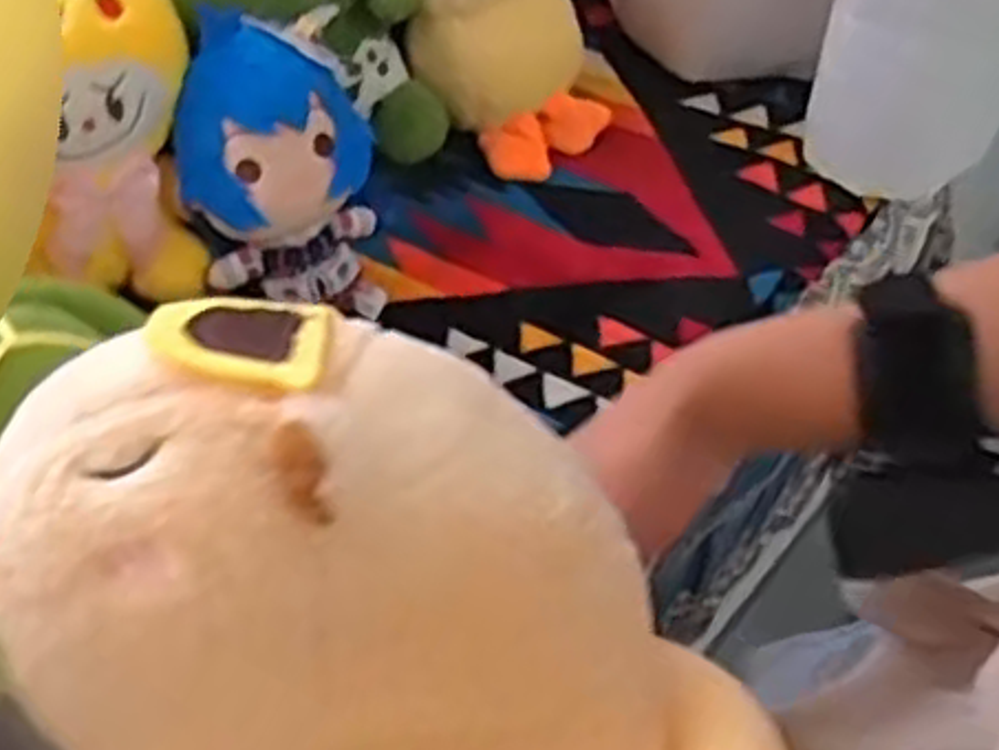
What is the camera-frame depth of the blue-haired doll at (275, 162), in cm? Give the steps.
Opposite edges: (263, 19), (273, 300)
True size across the view ≈ 15.9 cm
Size in the image = √((273 - 263)² + (300 - 19)²) = 281 px
Focal length ≈ 1230 px
Depth = focal length · true size / size in the image = 1230 · 15.9 / 281 = 69.6 cm
